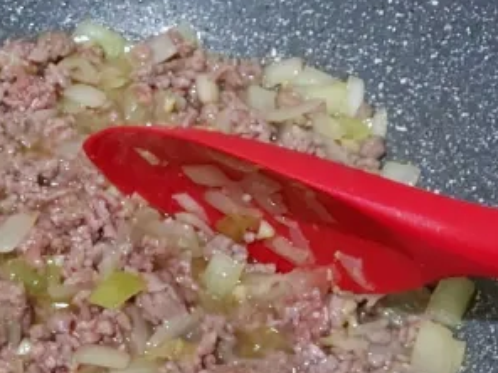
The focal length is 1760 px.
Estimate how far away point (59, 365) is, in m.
0.461
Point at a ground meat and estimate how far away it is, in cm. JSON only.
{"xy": [29, 315], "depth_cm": 47.7}
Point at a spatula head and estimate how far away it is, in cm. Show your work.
Pixel: (286, 204)
Edges: (84, 143), (471, 267)
Size in the image = sqrt((471 - 84)^2 + (267 - 143)^2) = 406 px
Real size: about 10.8 cm
Distance from the camera = focal length * real size / size in the image = 1760 * 10.8 / 406 = 46.8 cm
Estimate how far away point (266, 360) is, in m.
0.467
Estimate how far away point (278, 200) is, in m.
0.472
